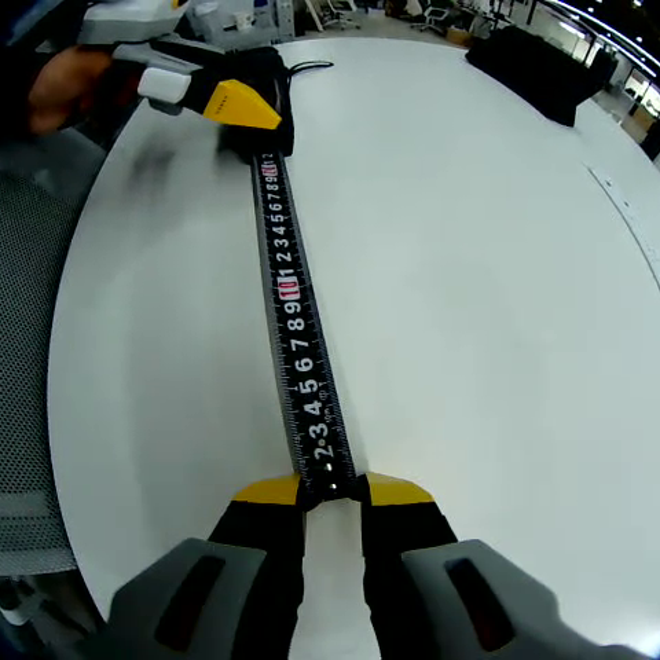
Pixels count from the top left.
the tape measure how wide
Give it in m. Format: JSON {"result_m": 0.023}
